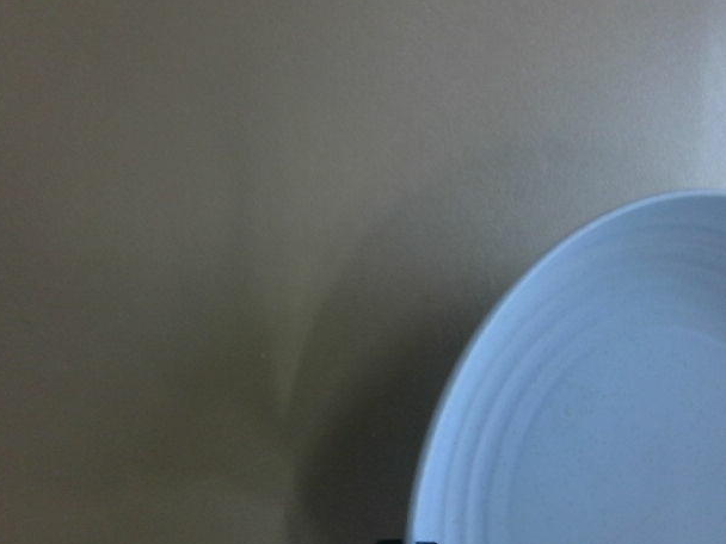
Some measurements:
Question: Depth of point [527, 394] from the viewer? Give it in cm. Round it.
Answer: 18

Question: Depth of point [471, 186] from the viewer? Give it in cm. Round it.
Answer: 20

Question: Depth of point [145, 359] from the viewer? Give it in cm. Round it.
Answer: 16

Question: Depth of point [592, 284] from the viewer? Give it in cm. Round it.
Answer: 18

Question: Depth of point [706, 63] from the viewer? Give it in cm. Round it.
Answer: 25

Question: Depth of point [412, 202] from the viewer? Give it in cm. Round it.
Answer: 20

